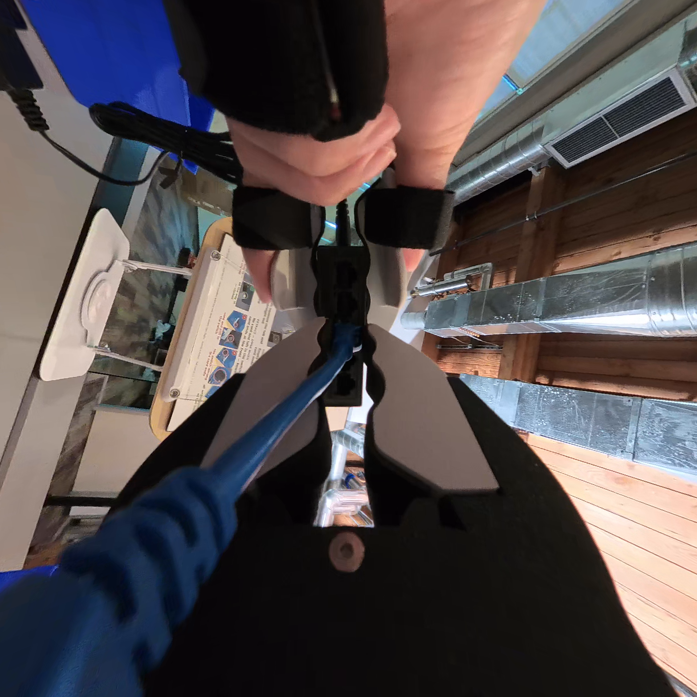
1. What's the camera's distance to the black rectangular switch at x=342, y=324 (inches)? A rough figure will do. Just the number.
6
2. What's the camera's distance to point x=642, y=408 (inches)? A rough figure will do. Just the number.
57
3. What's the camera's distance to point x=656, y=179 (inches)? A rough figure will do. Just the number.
85
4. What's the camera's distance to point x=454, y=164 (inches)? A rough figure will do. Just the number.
139
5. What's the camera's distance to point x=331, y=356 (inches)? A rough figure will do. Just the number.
5
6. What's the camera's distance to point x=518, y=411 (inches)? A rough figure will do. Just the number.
78
